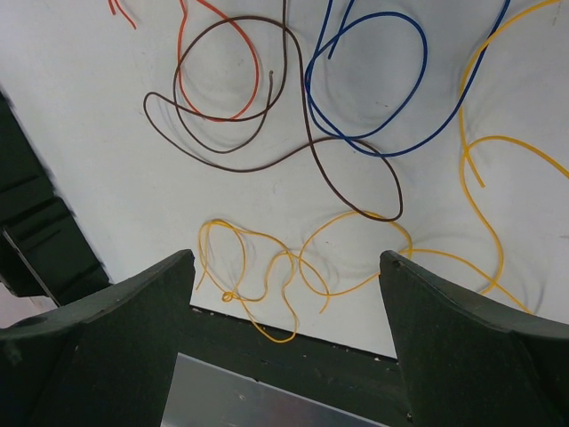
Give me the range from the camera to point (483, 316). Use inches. 3.1
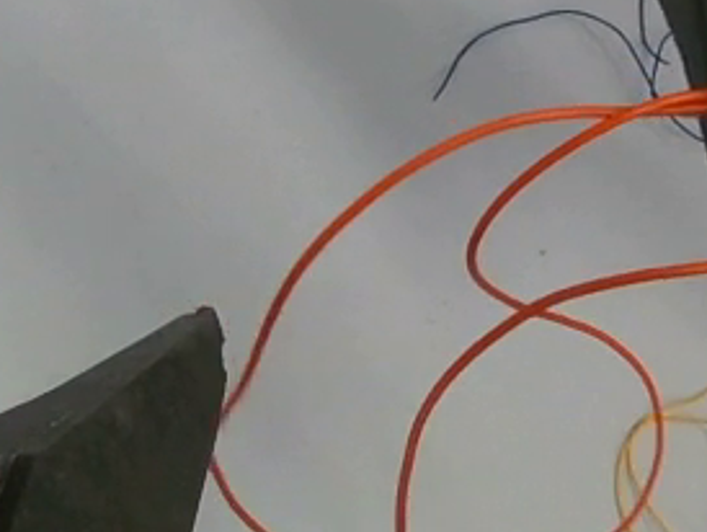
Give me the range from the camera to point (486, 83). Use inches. 21.8
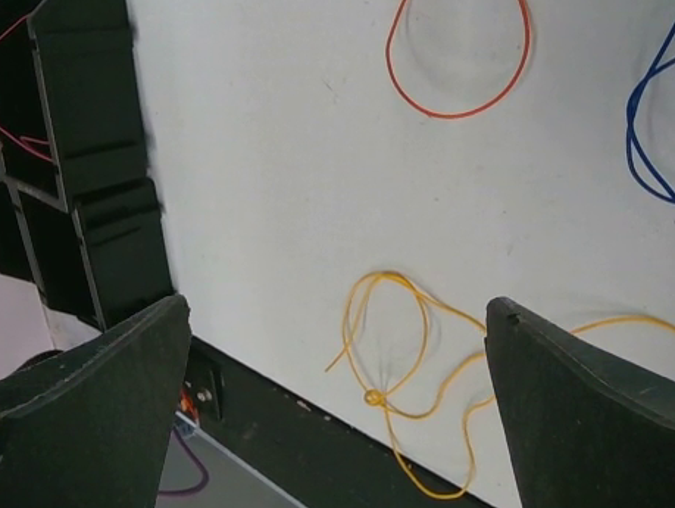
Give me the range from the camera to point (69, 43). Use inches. 15.9
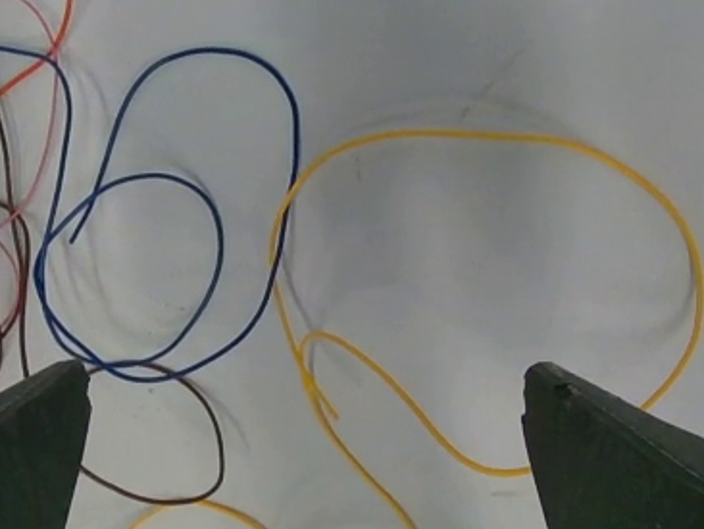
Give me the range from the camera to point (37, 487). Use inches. 4.7
